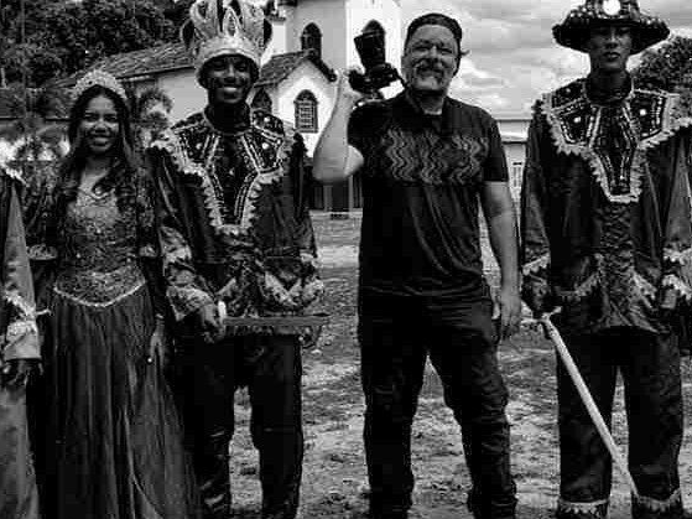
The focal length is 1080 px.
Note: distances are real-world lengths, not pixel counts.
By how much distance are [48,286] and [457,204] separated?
5.90 feet

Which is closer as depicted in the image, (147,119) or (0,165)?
(0,165)

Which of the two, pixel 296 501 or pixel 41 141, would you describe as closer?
pixel 296 501

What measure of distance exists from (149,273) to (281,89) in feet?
106

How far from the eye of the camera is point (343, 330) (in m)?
12.5

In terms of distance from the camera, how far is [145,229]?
14.6ft

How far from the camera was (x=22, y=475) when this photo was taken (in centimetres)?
427

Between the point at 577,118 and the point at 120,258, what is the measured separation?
2.19 metres

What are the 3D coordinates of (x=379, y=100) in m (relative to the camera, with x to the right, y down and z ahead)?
(0.15, -0.72, 4.93)

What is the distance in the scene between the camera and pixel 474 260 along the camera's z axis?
15.8 feet

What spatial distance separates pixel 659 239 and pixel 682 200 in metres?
0.21

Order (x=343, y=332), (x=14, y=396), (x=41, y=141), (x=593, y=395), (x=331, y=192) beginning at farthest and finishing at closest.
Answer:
(x=331, y=192) → (x=41, y=141) → (x=343, y=332) → (x=593, y=395) → (x=14, y=396)

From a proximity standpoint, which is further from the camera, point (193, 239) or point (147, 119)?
point (147, 119)

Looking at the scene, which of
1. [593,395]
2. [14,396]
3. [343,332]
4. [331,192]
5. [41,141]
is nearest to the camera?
[14,396]

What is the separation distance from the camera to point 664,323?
492 cm

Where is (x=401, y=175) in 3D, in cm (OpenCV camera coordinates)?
(24, -37, 474)

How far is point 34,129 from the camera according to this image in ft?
71.5

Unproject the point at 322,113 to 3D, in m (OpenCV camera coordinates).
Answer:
(-0.84, -5.12, 37.74)

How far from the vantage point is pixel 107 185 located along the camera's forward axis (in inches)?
174

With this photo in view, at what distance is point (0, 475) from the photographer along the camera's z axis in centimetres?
423

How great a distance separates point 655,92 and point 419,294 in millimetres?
1462

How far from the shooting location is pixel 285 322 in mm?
4478

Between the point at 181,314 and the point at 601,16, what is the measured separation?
7.51 ft
